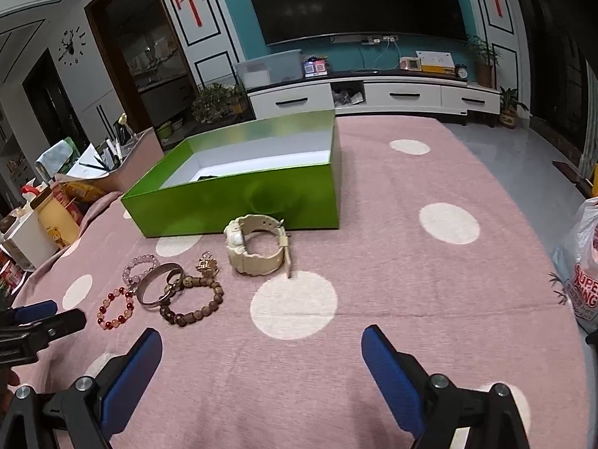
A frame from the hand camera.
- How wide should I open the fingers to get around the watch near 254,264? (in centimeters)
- Approx. 5.6 centimeters
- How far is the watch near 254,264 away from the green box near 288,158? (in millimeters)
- Approx. 252 millimeters
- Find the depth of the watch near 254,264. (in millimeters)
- Approx. 229 millimeters
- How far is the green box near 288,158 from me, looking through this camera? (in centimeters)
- Approx. 40.4 centimeters
